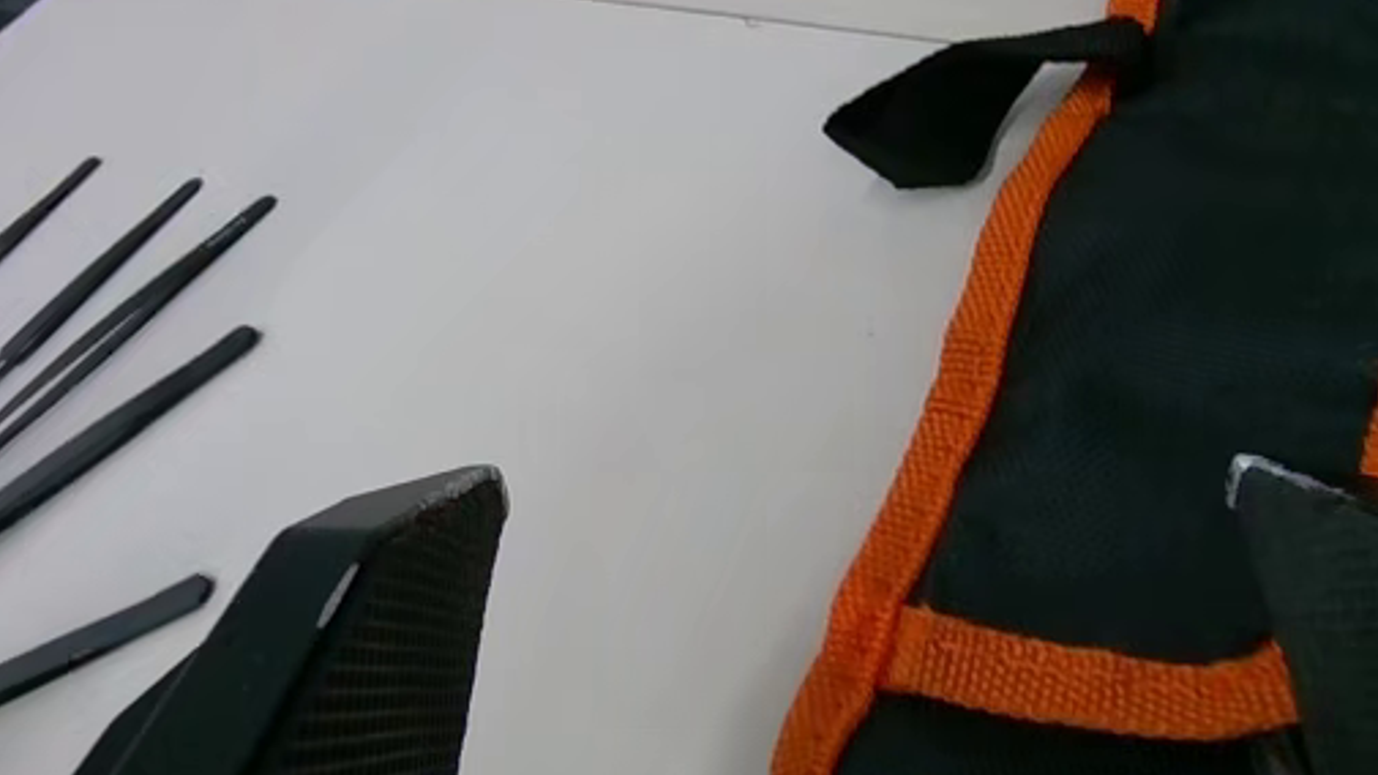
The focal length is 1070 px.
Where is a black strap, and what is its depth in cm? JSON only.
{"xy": [920, 126], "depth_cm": 18.7}
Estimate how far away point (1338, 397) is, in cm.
11.9
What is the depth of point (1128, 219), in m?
0.149
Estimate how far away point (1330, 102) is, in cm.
14.6
